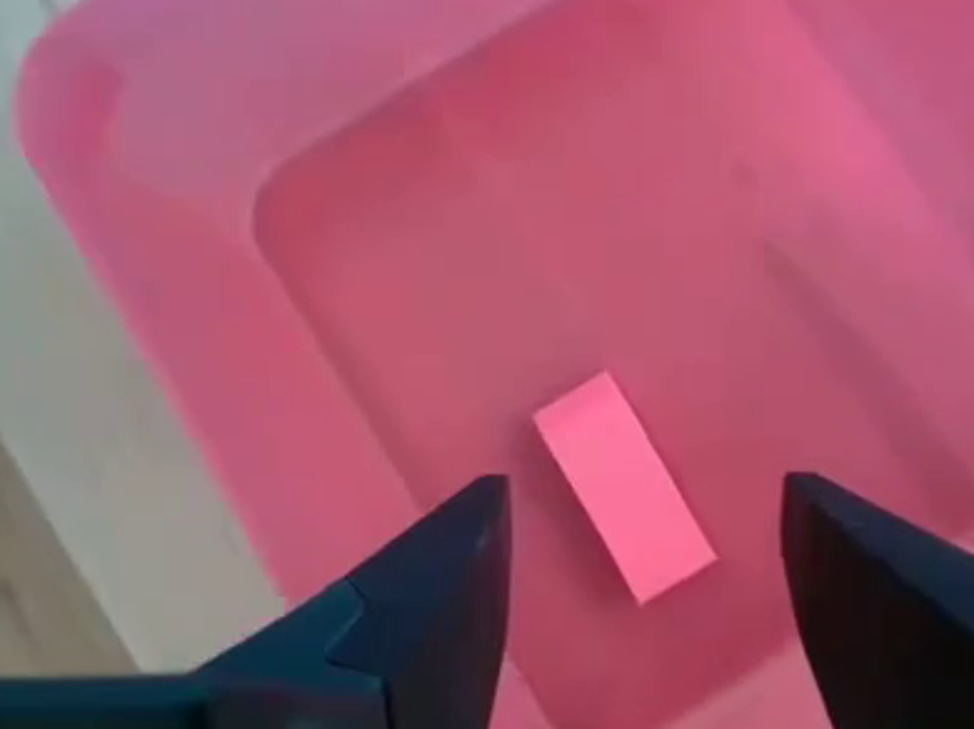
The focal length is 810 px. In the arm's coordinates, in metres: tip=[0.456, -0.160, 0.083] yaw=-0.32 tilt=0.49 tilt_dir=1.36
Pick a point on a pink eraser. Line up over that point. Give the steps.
Pink eraser: at (590, 425)
Going straight down, the gripper lands at: (646, 491)
Gap right in the picture ≈ -0.014 m
Gap up in the picture ≈ 0.016 m
Picture right, in the arm's axes = (cos(yaw), sin(yaw)) = (cos(-0.32), sin(-0.32)) = (0.949, -0.315)
Picture up, in the arm's axes = (-sin(yaw), cos(yaw)) = (0.315, 0.949)
Move = gap right × picture right + gap up × picture up = -0.014 × (0.949, -0.315) + 0.016 × (0.315, 0.949) = (-0.008, 0.020) m
Target = tip + move = (0.456, -0.160) + (-0.008, 0.020) = (0.448, -0.140) m
Distance to move = √((-0.008)² + 0.020²) = 0.022 m
Already lined up (within 0.02 m)? 0.022 ≥ 0.02, so no
